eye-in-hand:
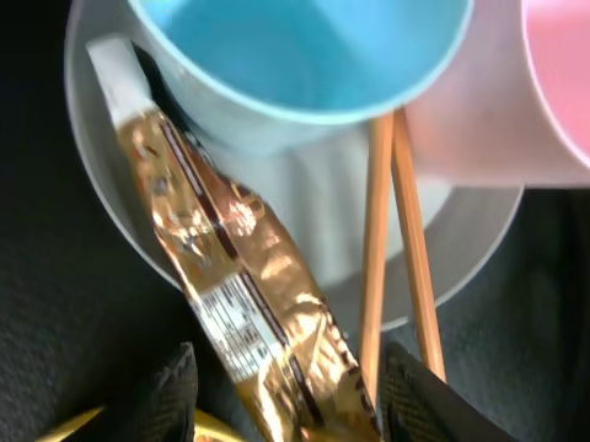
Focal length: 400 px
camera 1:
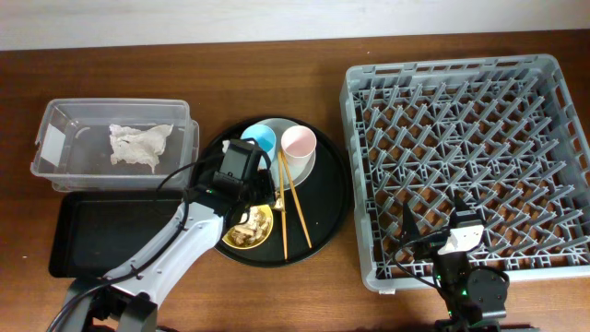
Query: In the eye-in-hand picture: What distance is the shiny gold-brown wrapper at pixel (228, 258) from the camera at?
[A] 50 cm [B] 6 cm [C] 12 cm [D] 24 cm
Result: C
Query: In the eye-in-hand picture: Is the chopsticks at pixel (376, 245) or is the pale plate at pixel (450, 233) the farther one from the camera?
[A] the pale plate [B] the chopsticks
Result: A
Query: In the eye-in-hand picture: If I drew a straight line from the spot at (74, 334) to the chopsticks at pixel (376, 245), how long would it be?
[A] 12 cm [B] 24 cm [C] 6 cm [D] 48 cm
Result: A
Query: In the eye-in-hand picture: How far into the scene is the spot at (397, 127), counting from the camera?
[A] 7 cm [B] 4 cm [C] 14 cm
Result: C
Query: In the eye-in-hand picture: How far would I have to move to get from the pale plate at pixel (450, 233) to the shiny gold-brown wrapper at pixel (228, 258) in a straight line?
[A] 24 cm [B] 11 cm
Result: B
